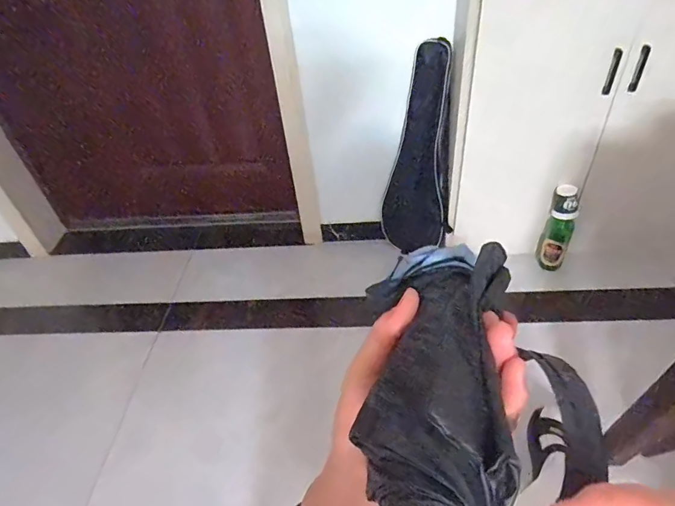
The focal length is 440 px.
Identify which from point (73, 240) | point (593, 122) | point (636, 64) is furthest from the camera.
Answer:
point (73, 240)

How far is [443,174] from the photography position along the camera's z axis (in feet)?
4.269

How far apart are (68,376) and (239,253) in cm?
65.6

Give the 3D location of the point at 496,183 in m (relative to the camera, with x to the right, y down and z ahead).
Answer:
(0.457, -0.201, 1.280)

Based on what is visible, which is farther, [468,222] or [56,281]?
[56,281]

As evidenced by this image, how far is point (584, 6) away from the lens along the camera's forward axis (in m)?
0.941

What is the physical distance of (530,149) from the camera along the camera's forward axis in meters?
1.201

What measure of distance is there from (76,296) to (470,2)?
1.902 meters

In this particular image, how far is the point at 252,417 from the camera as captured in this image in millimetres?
1241

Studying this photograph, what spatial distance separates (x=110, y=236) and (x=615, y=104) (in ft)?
5.906

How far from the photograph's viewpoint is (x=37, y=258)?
1.703 metres

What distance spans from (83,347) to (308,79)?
1058mm

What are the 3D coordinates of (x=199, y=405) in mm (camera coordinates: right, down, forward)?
(-386, 427, 1240)

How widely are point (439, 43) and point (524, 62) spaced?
0.211 meters

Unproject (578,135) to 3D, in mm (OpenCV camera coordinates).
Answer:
(630, -306, 1160)

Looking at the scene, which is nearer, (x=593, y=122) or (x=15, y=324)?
(x=593, y=122)

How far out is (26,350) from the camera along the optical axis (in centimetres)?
134.9

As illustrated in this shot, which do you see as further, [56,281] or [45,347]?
[56,281]

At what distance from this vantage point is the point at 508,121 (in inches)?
45.33

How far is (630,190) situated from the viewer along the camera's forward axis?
126.5 centimetres

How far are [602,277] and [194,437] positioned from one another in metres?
1.327

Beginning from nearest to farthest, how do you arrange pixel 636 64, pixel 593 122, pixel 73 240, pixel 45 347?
pixel 636 64
pixel 593 122
pixel 45 347
pixel 73 240

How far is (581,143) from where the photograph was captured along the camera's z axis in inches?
46.28
